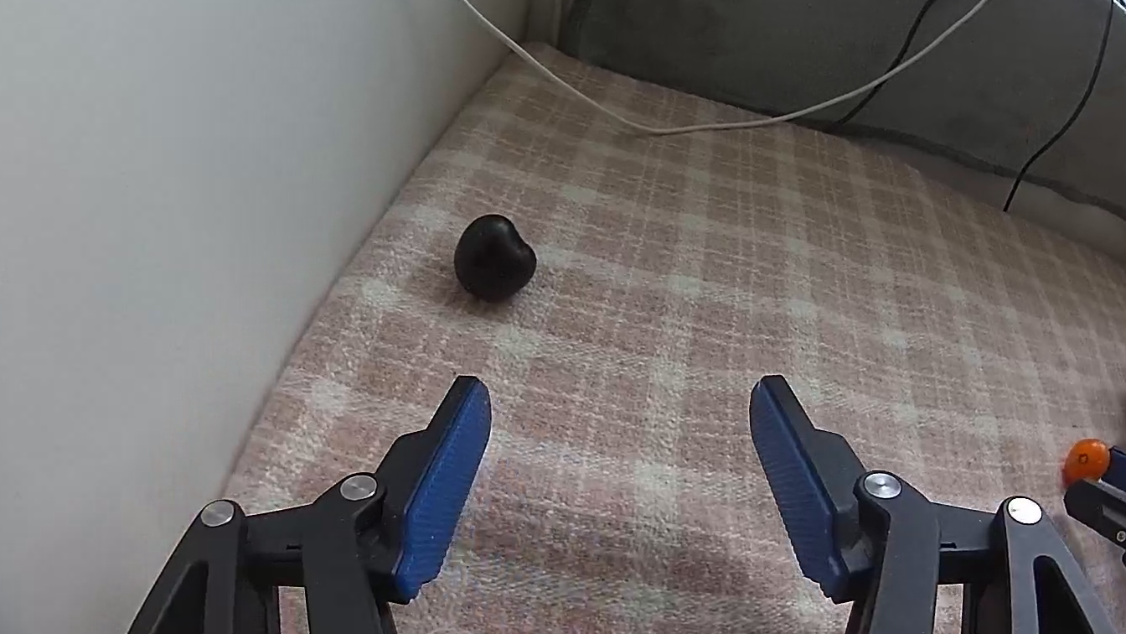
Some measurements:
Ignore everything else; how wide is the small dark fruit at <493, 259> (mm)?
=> 25 mm wide.
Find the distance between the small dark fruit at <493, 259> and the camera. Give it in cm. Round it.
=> Its depth is about 16 cm.
